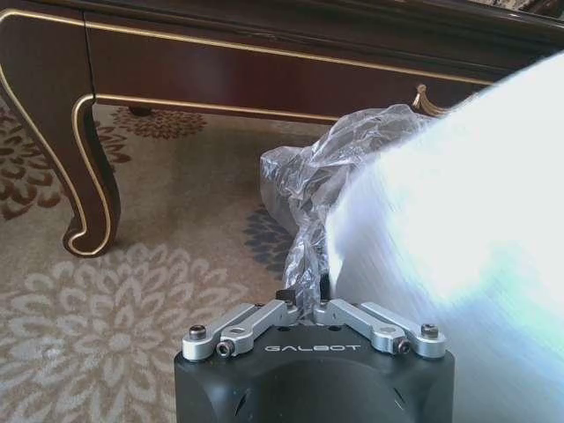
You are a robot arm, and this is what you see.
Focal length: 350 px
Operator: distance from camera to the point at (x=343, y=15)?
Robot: 44.9 cm
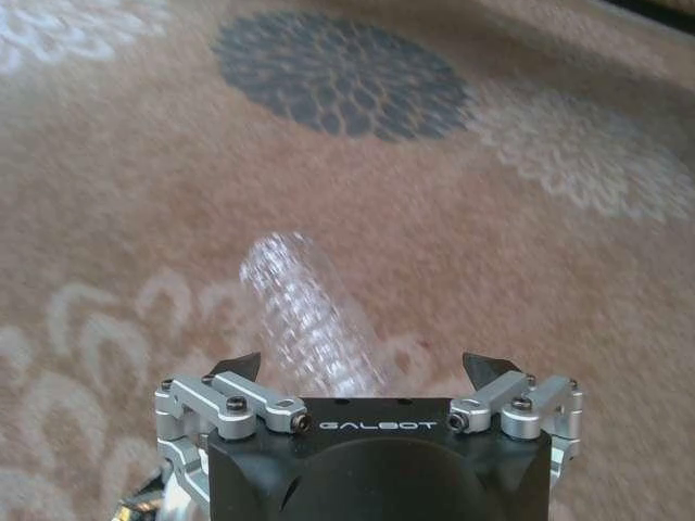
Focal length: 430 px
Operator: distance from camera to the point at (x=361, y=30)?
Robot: 63.6 cm
